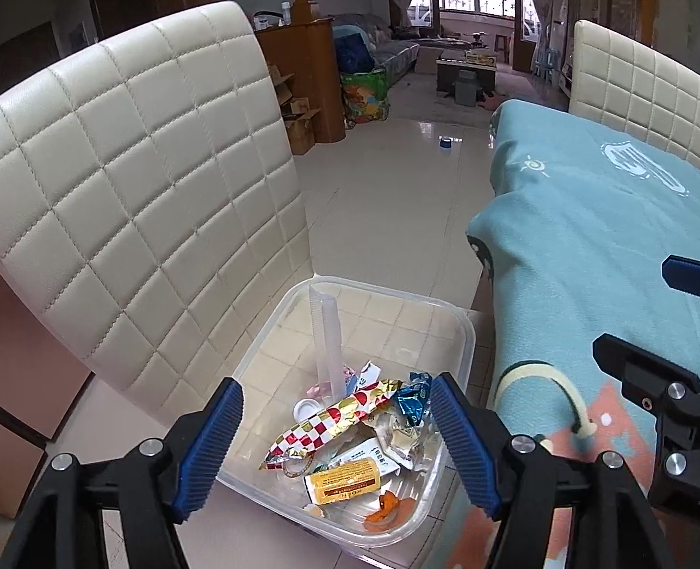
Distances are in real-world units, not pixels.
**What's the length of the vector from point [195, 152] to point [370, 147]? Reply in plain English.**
Somewhere around 1898 millimetres.

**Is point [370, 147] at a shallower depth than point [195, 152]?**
no

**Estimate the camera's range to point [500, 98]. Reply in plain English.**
2620 millimetres.

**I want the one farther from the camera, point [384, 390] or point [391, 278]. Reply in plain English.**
Point [391, 278] is further away.

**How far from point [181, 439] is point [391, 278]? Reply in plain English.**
Roughly 1195 millimetres.

